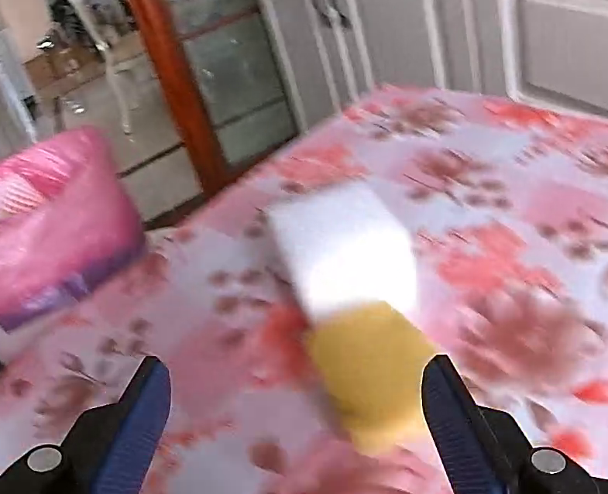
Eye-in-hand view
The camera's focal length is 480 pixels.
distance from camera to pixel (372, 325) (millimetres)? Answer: 216 mm
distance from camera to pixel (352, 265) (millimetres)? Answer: 231 mm
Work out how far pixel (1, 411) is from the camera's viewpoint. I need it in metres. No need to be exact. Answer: 0.27 m
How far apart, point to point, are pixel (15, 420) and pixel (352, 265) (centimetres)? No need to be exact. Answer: 24 cm
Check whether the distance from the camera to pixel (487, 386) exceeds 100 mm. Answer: Yes
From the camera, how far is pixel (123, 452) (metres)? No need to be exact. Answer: 0.08 m
